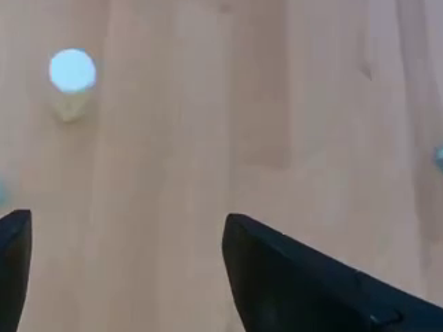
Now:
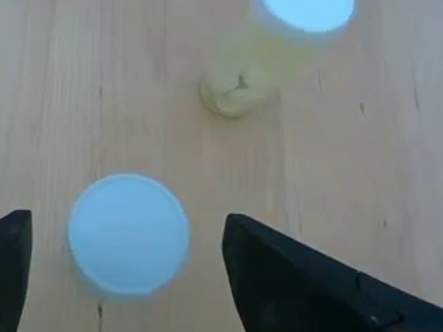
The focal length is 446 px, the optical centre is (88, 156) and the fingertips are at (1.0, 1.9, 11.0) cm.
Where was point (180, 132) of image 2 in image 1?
[40, 131]
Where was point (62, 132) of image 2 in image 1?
out of view
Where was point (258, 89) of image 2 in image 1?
[72, 110]
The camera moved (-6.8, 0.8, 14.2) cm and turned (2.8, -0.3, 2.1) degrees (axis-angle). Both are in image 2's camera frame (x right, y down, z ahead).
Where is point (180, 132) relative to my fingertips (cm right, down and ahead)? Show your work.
Same point in image 1: (40, 131)
Lens distortion: small
Corrected for the turn = (40, 131) rotated by (-2.8, 0.3, -2.1) degrees = (42, 155)
Shift in x = 42 − 180 = -138 px
Pixels from centre = 42 − 88 = -46 px
Depth = (focal length × move right − pixels from centre × move ahead) ÷ shift = (446 × (-6.8) − (-46) × 14.2) ÷ (-138) = (-3032.8 − (-653.2)) ÷ (-138) = -2379.6 ÷ (-138) = 17.2 cm
Right of the camera = (x − centre x) × depth ÷ focal length = (180 − 88) × 17.2 ÷ 446 = 3.5 cm
Down from the camera = (y − centre y) × depth ÷ focal length = (132 − 156) × 17.2 ÷ 446 = -0.9 cm
From the fingertips = (right, down, depth) − fingertips = (3.5, -0.9, 17.2) − (1.0, 1.9, 11.0) = (2.5, -2.8, 6.2) cm
Between the fingers? no
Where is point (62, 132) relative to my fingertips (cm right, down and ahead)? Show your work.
Same point in image 1: out of view, so can't triangulate
Estimated depth ≈ 16.7 cm
Right of the camera = (x − centre x) × depth ÷ focal length = (62 − 88) × 16.7 ÷ 446 = -1.0 cm
Down from the camera = (y − centre y) × depth ÷ focal length = (132 − 156) × 16.7 ÷ 446 = -0.9 cm
From the fingertips = (right, down, depth) − fingertips = (-1.0, -0.9, 16.7) − (1.0, 1.9, 11.0) = (-2.0, -2.8, 5.7) cm
Between the fingers? no
